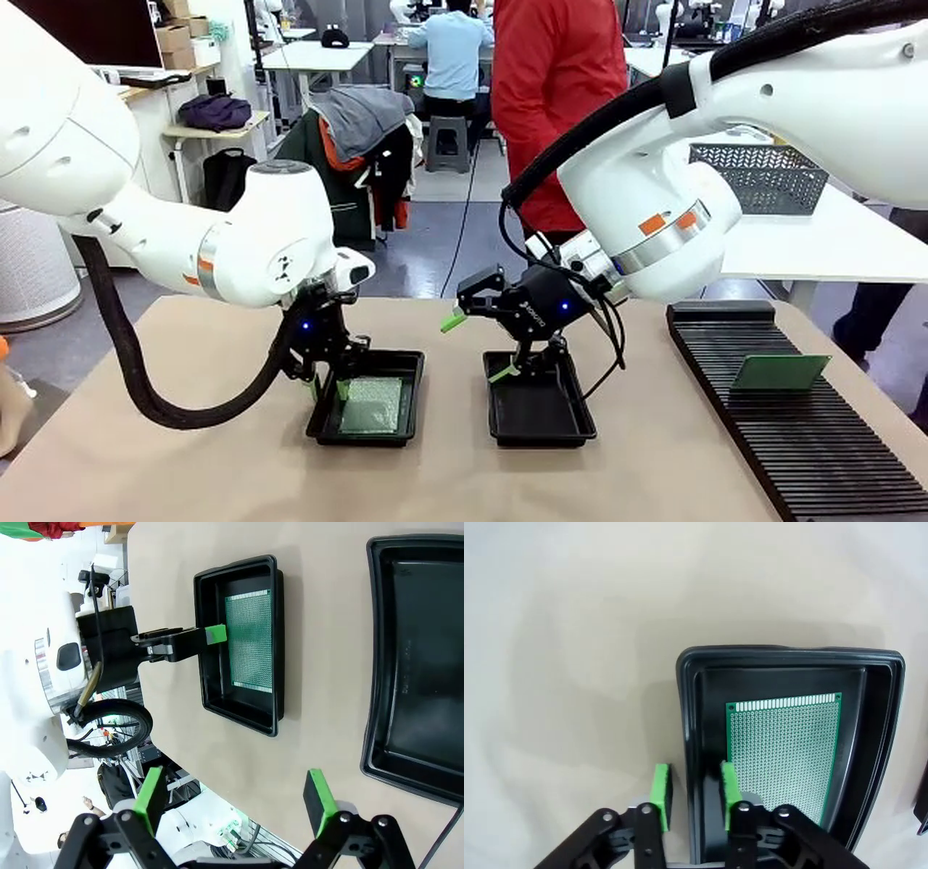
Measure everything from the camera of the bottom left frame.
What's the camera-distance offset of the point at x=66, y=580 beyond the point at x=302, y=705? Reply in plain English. That's about 2041 millimeters.
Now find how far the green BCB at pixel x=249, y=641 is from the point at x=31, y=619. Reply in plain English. roughly 242 millimeters
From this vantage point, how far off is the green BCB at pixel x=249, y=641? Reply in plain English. 311 millimeters or so.
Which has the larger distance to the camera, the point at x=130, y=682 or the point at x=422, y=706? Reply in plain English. The point at x=130, y=682 is the farther one.
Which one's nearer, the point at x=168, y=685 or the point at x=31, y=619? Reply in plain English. The point at x=31, y=619 is closer.
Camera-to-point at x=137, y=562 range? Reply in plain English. That's 519 millimeters.
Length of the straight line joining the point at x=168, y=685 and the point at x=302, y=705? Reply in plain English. Just about 329 millimeters.
